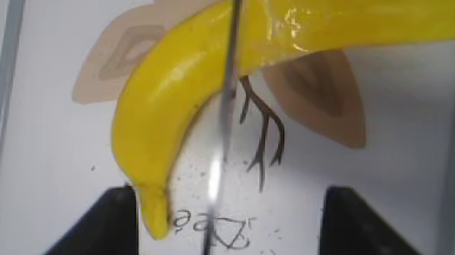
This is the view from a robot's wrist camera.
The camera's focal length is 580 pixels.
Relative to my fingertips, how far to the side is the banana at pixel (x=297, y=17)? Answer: Right 30 mm
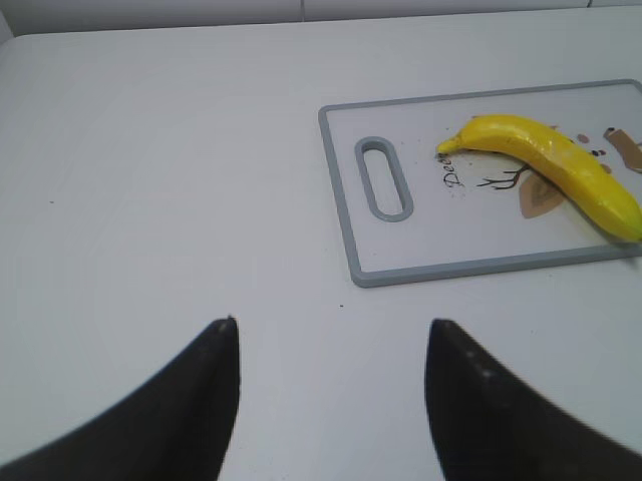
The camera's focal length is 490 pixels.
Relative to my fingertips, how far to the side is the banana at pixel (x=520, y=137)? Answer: Right 176 mm
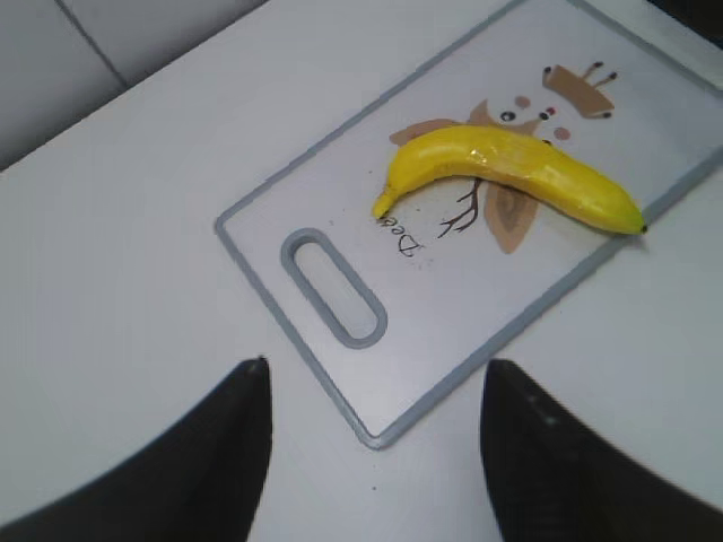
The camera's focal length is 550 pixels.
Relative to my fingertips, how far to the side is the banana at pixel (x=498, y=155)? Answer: Right 92 mm
